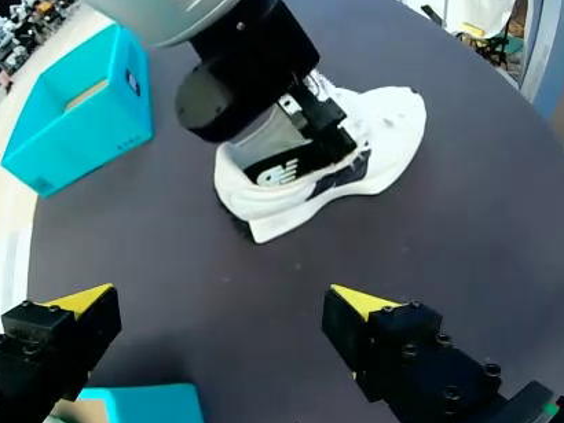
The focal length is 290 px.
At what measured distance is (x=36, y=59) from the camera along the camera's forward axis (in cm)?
372.1

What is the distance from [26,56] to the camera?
13.489 feet

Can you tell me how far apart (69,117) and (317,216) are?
0.41 metres

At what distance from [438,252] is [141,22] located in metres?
0.34

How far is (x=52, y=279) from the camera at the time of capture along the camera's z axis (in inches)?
14.90

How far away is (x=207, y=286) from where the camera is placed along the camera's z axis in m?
0.34

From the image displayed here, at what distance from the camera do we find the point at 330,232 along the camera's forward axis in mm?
339

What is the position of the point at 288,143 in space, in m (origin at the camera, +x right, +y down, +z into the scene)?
(0.008, -0.079, 0.335)

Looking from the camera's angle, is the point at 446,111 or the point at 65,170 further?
the point at 65,170

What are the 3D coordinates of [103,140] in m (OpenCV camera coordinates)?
(-0.311, -0.122, 0.432)

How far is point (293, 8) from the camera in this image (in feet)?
1.94

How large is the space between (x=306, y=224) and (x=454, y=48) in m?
0.46

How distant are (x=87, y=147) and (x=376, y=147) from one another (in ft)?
1.53

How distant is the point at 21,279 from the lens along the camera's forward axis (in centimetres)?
136.0

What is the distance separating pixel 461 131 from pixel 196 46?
379 mm

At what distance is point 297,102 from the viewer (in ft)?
0.67

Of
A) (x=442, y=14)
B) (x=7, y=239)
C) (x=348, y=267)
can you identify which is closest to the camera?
(x=348, y=267)

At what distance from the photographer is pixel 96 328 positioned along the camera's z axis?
77mm

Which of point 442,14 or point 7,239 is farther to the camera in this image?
point 7,239

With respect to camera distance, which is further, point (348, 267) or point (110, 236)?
point (110, 236)

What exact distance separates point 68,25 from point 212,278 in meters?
7.26

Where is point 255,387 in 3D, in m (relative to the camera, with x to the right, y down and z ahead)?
(-0.019, 0.192, 0.274)

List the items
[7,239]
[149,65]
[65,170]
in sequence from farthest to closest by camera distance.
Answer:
[7,239] → [149,65] → [65,170]
